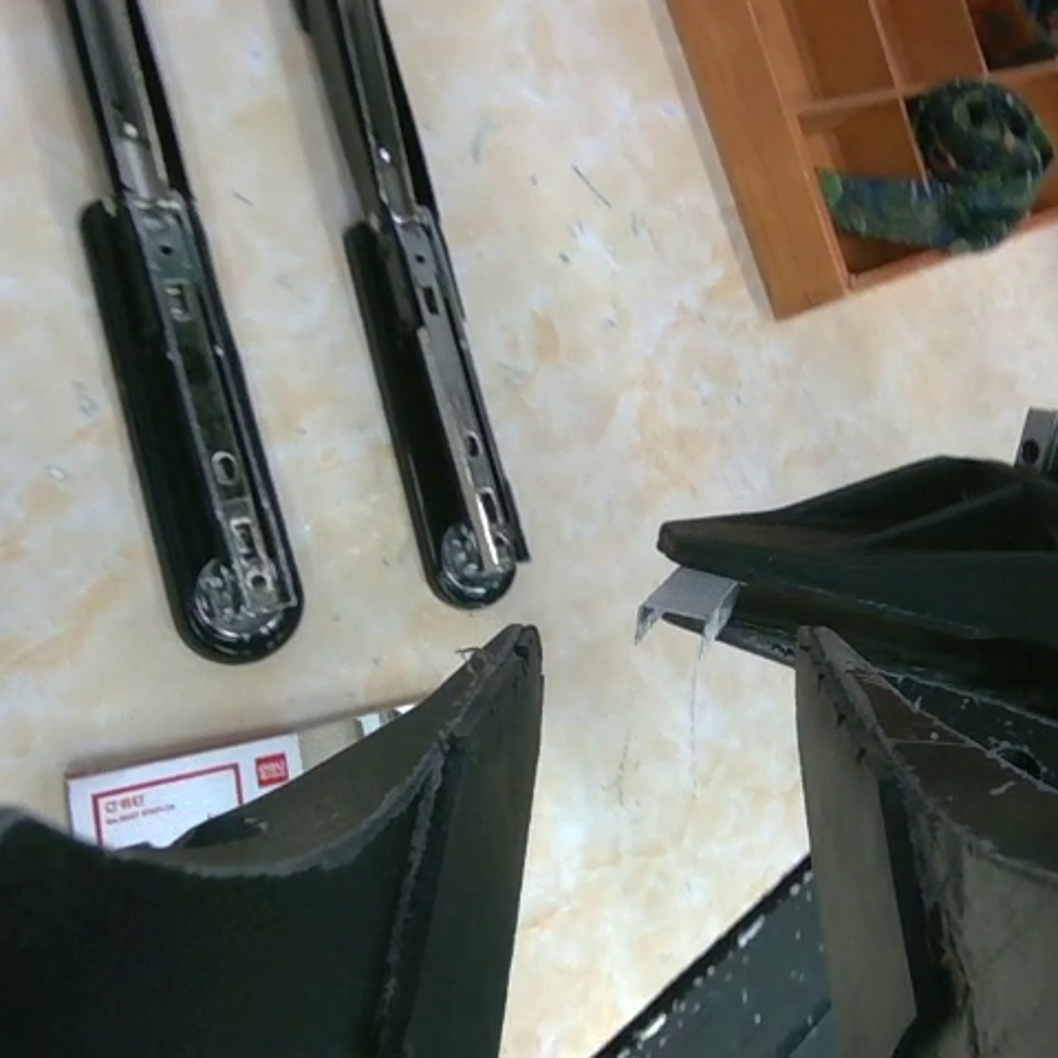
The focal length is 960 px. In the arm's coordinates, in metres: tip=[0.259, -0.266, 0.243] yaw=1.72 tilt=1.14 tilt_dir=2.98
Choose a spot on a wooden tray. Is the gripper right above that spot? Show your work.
Wooden tray: at (812, 67)
Where the gripper would land: (309, 679)
Error right in the picture ~ 0.228 m
Error up in the picture ~ 0.322 m
Picture right, in the arm's axes = (cos(yaw), sin(yaw)) = (cos(1.72), sin(1.72)) = (-0.149, 0.989)
Picture up, in the arm's axes = (-sin(yaw), cos(yaw)) = (-0.989, -0.149)
Move = error right * picture right + error up * picture up = 0.228 * (-0.149, 0.989) + 0.322 * (-0.989, -0.149) = (-0.352, 0.178) m
Goal = tip + move = (0.259, -0.266) + (-0.352, 0.178) = (-0.093, -0.088) m
Distance to move = sqrt((-0.352)**2 + 0.178**2) = 0.394 m
Lined up (within 0.02 m)? 0.394 >= 0.02, so no
